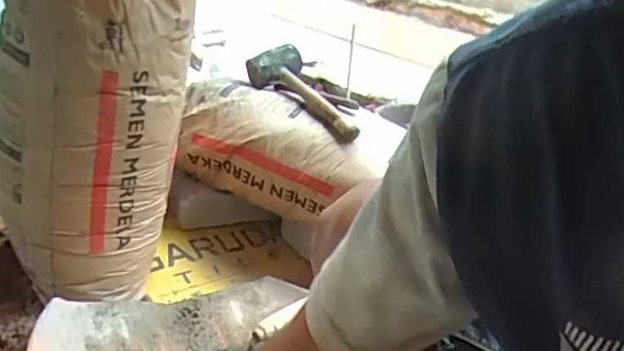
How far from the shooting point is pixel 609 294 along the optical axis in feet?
0.79

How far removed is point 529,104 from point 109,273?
71.5 cm

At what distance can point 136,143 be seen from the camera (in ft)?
2.44

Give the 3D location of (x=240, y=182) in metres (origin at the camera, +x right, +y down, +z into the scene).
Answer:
(-0.132, 0.013, 0.986)

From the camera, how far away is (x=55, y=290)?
2.631 feet

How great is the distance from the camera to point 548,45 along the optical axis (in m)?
0.24

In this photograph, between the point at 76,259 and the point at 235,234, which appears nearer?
the point at 76,259

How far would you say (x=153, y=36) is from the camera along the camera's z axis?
0.67 meters

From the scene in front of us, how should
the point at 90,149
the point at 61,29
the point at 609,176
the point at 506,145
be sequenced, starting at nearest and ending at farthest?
the point at 609,176, the point at 506,145, the point at 61,29, the point at 90,149

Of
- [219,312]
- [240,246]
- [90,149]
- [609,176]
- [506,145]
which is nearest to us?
[609,176]

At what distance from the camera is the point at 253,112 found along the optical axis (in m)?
0.99

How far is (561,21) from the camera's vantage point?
0.772ft

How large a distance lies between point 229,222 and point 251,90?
0.889 ft

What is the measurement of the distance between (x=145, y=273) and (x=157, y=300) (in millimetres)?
48

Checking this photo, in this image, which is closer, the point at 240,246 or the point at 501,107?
the point at 501,107

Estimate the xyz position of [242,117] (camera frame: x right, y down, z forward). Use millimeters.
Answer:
(-127, -108, 988)

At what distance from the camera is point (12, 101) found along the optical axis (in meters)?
0.69

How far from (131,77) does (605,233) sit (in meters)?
0.60

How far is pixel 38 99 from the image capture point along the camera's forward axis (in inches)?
26.95

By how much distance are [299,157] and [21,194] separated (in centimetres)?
43.2

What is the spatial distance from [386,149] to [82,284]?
53.2 cm

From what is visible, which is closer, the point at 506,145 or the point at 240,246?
the point at 506,145

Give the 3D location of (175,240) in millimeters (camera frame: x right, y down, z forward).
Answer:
(-256, 122, 1003)
